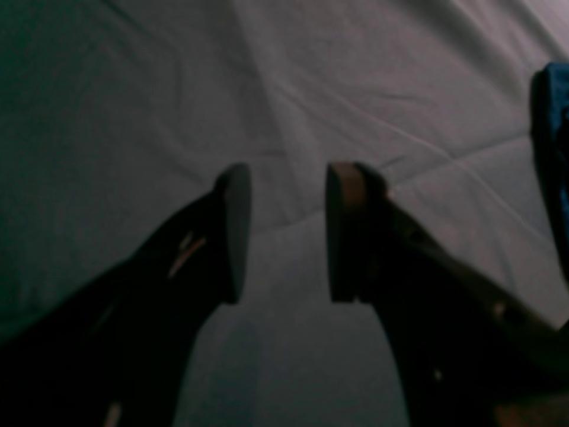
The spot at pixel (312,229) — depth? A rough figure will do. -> Roughly 192 mm from the viewpoint.
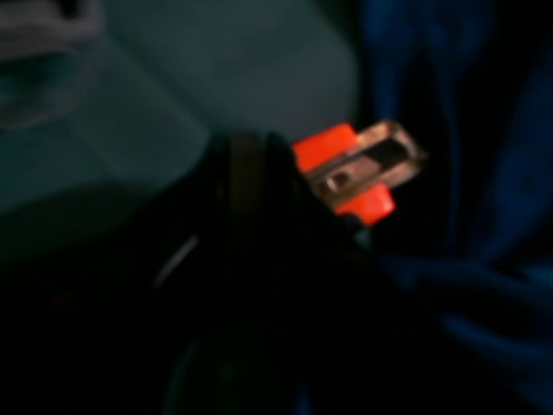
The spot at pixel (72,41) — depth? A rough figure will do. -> Roughly 119 mm from the viewpoint.
